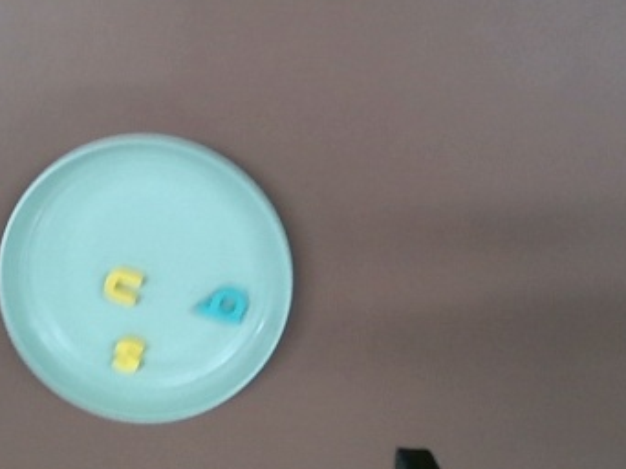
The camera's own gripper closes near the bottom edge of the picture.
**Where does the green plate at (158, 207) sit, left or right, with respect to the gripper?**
left

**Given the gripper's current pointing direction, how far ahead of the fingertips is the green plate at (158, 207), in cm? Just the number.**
33.2

